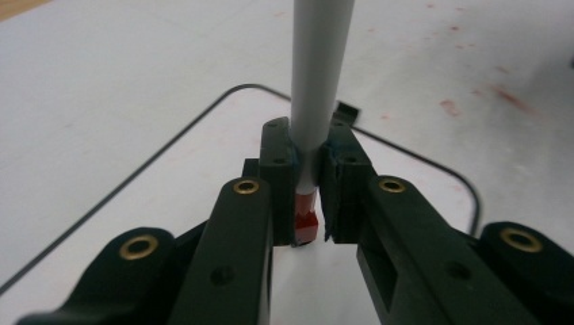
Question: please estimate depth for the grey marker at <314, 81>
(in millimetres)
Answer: about 77 mm

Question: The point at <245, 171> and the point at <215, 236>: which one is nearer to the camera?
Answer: the point at <215, 236>

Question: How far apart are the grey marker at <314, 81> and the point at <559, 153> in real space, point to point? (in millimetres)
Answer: about 181 mm

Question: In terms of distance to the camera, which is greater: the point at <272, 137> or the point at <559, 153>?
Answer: the point at <559, 153>

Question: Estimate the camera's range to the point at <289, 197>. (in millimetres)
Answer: about 83 mm

